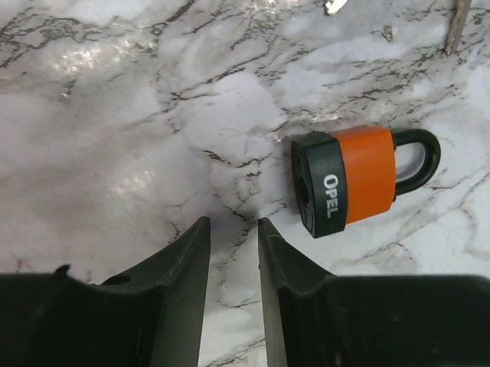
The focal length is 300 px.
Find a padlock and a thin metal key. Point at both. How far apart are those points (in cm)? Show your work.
Padlock: at (344, 170), depth ≈ 12.6 cm
Thin metal key: at (458, 22), depth ≈ 12.8 cm
Difference in the image plane ≈ 8.1 cm
Depth difference = 12.8 − 12.6 = 0.2 cm
Straight-line distance = √(difference in the image plane² + depth difference²) = √(8.1² + 0.2²) = 8.1 cm
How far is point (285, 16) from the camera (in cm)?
11.9
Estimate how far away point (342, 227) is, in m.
0.138
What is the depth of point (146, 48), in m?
0.116
